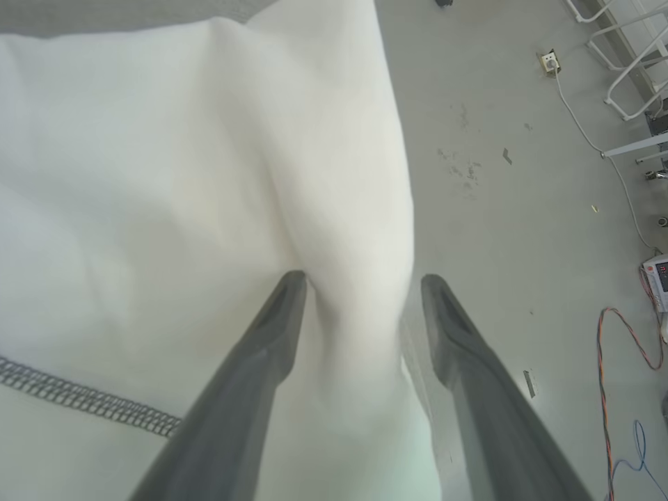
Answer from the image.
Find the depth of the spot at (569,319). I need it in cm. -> The spot at (569,319) sits about 99.0 centimeters away.
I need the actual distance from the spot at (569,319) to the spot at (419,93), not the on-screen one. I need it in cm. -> It comes to 79.5 centimeters.
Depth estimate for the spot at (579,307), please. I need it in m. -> It's 1.037 meters away.
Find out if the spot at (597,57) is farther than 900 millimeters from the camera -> Yes
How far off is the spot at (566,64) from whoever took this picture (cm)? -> 153.8 centimeters.
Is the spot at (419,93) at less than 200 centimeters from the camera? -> Yes
